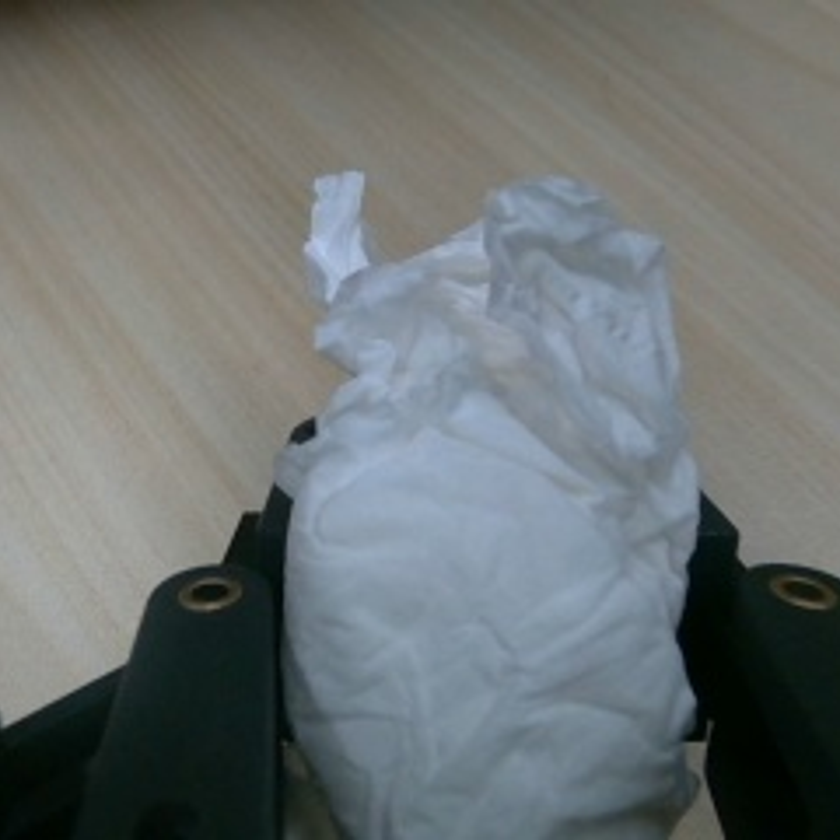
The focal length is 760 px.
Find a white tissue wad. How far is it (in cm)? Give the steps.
Location: (488, 481)
Opposite edges: (295, 505), (694, 505)
Apparent span = 694 - 295 = 399 px
Real span ≈ 4.2 cm
Depth = focal length * real span / apparent span = 760 * 4.2 / 399 = 8.0 cm
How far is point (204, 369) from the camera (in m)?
0.14
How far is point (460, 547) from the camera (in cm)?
7.2
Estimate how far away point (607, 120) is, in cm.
15.6
